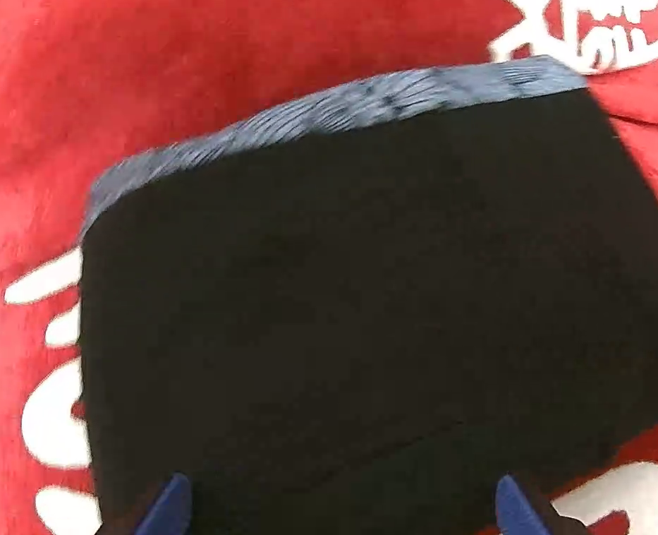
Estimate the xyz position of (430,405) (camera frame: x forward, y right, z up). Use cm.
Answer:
(13.7, 3.4, -4.5)

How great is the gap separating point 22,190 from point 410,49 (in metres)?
0.254

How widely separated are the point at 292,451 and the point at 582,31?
31.4 cm

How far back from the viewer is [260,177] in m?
0.193

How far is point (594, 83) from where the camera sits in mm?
265

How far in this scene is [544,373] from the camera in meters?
0.140

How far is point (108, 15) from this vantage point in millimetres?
170

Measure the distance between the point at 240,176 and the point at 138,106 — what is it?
3.38 inches

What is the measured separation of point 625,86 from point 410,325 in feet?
0.952

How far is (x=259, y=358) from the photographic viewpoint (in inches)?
5.90

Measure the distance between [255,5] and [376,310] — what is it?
6.37 inches

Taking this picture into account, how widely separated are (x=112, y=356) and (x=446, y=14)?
242mm

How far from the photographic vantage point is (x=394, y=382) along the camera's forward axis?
0.142 meters

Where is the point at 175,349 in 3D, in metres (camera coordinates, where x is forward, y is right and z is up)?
(0.154, -0.057, -0.029)

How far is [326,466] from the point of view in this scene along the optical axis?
12.7 cm

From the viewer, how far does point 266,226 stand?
0.584 feet

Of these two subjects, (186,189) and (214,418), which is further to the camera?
(186,189)

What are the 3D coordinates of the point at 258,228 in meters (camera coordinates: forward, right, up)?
(0.178, -0.029, 0.017)

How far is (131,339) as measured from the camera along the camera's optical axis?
15.8 cm

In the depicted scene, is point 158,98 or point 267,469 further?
point 158,98

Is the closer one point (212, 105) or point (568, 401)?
point (568, 401)
